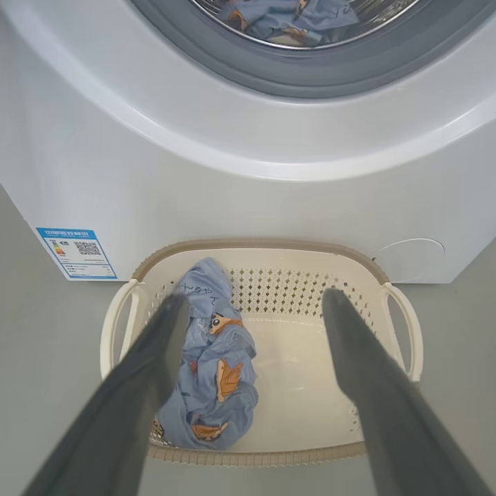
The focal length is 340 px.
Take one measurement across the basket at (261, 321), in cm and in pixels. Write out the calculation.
True size ≈ 20.1 cm
Endpoints: (261, 240), (261, 466)
Apparent size = 466 − 240 = 226 px
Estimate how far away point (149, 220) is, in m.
0.34
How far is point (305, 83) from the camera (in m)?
0.28
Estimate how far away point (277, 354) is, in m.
0.40
